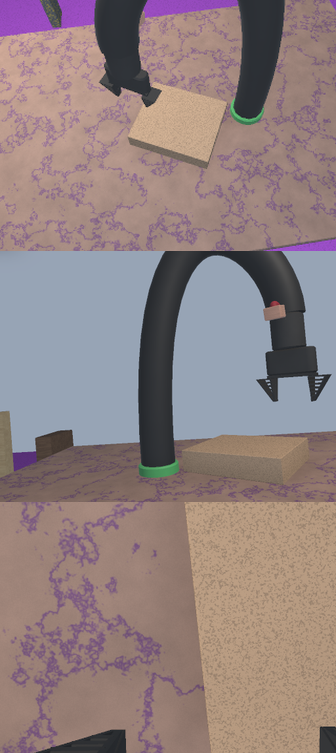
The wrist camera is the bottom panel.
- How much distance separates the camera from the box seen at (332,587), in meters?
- 0.243 m
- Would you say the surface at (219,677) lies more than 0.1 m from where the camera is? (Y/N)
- Y
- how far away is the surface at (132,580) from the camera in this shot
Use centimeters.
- 29.2 cm
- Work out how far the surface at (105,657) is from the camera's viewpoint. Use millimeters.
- 304 mm
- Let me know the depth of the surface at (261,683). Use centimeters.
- 25.6 cm
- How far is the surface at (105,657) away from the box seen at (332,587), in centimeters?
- 15.1 cm
